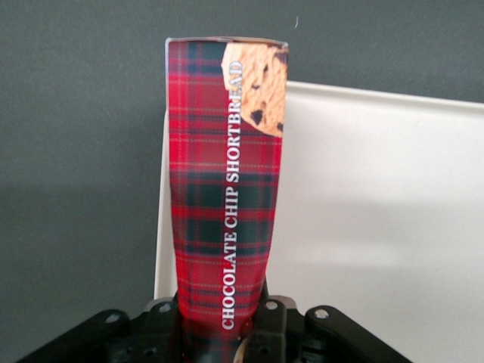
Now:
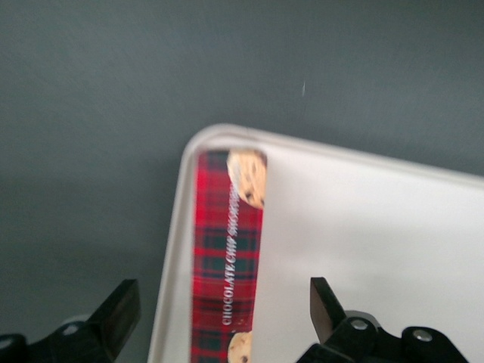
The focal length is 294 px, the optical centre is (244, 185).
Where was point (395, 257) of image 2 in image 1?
[412, 217]
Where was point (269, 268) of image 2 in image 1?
[276, 239]
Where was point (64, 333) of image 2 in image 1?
on the gripper
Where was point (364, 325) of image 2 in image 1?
on the gripper
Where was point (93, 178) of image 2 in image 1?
[81, 157]
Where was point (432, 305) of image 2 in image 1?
[458, 267]
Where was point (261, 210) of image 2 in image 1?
moved
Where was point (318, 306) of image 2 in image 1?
on the gripper
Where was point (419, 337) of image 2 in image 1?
on the gripper
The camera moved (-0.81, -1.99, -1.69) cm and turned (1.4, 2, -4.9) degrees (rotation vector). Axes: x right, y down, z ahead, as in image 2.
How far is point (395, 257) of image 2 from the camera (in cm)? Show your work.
Same point in image 1: (412, 217)
Lens distortion: small
With the camera's turn undone = (412, 217) rotated by (-1.4, -2, 4.9) degrees = (396, 237)
Shift in y = 237 - 257 = -20 px
Pixels from centre = 237 - 185 = 52 px
Depth = (focal length · move down - pixels from centre · move ahead) / shift = (294 · (-1.99) - 52 · (-1.69)) / (-20) = (-585.06 - (-87.88)) / (-20) = -497.18 / (-20) = 24.9 cm
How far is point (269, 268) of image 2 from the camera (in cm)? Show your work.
Same point in image 1: (276, 239)
Lens distortion: small
With the camera's turn undone = (276, 239) rotated by (-1.4, -2, 4.9) degrees = (261, 248)
Shift in y = 248 - 268 = -20 px
Pixels from centre = 248 - 185 = 63 px
Depth = (focal length · move down - pixels from centre · move ahead) / shift = (294 · (-1.99) - 63 · (-1.69)) / (-20) = (-585.06 - (-106.47)) / (-20) = -478.59 / (-20) = 23.9 cm
